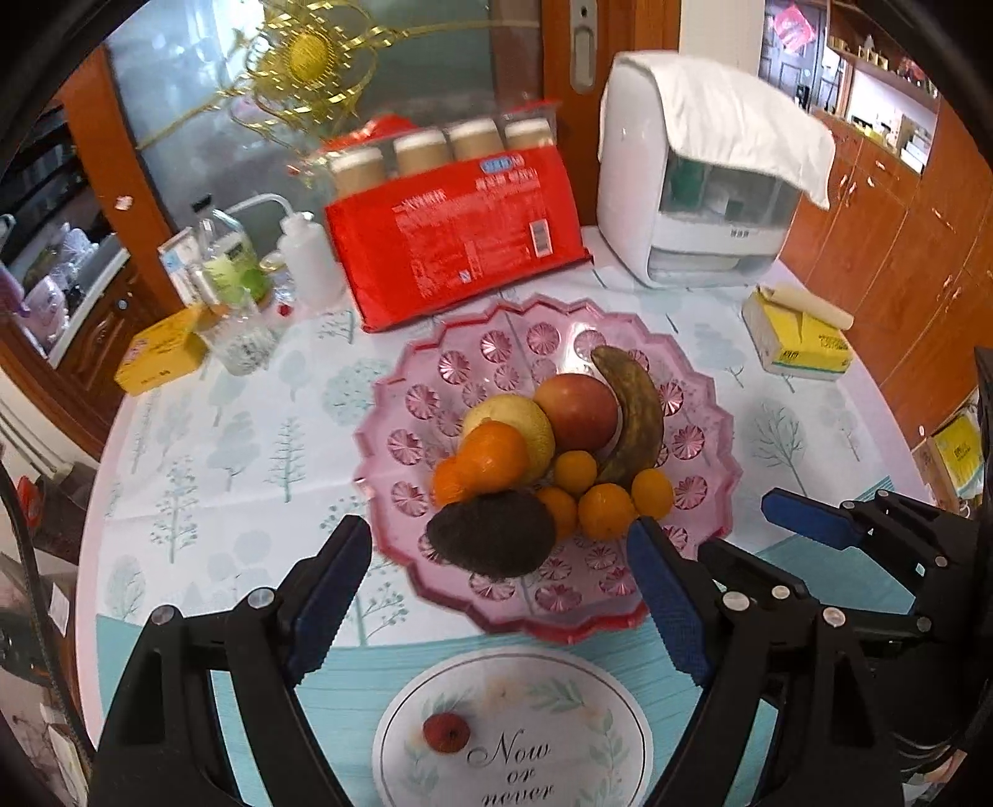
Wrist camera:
need width of the red apple
Tell me briefly.
That'd be about 0.055 m.
From the camera's point of view, which is nearer: the browned banana or the red package? Tell me briefly.
The browned banana is nearer.
which is deeper the pink fruit plate or the white appliance
Tell me briefly.
That's the white appliance.
Hey, which is nearer the camera, the red apple or the dark avocado? Tell me briefly.
It's the dark avocado.
For the round printed mat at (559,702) and the small red fruit, whose distance to the camera is larger? Tell me briefly.
The round printed mat, by depth.
